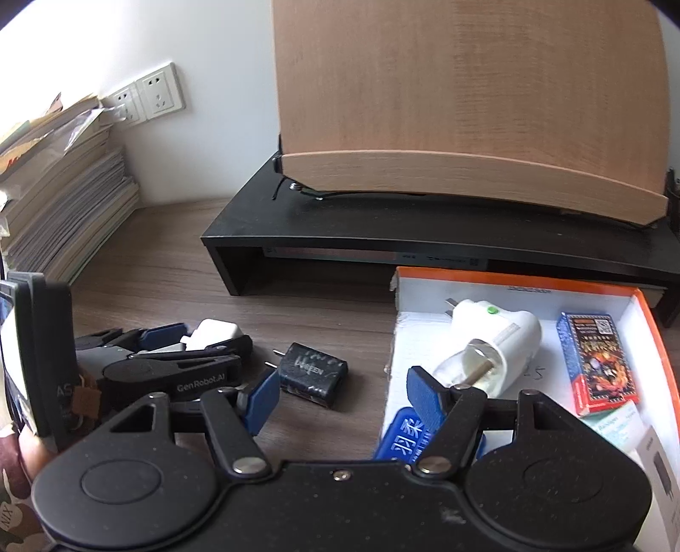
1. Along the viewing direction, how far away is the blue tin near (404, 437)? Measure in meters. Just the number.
0.165
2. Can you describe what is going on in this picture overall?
A gripper with black arms and blue tips is held over a brown wood-look desk. On the right is a shallow white tray with an orange rim holding several small items, and on the left are a black plug, some black devices and a tall stack of papers. A black riser with a wooden board on it stands at the back against a white wall.
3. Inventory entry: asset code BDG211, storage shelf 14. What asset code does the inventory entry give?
The asset code is BDG211.
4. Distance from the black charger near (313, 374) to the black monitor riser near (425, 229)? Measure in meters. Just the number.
0.133
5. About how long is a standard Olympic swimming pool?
50 metres
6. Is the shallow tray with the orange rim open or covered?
Open, with items inside
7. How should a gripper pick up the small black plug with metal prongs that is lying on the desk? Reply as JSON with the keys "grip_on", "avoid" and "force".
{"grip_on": "the two opposite sides of the black body", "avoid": "the metal prongs", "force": "gentle but firm"}
